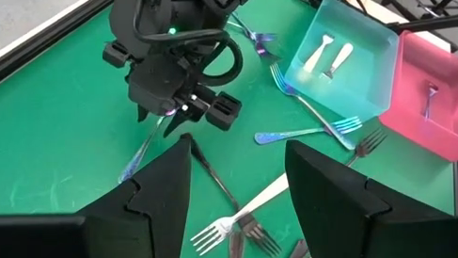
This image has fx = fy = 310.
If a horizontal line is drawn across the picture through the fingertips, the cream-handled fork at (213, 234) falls below it.
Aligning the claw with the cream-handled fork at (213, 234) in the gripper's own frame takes 0.008 meters left and 0.241 meters down.
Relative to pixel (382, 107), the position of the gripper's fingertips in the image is lower.
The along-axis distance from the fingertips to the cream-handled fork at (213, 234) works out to 0.213 meters.
